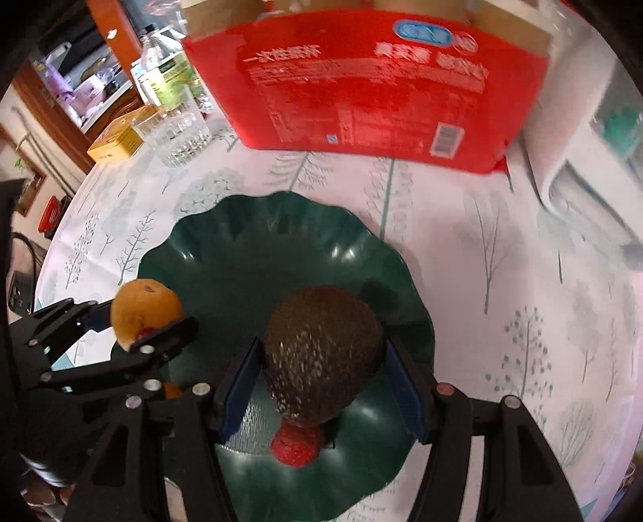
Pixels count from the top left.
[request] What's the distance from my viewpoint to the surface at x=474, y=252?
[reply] 168mm
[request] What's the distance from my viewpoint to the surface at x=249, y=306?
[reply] 166mm
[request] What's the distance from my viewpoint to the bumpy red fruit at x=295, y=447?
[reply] 107mm
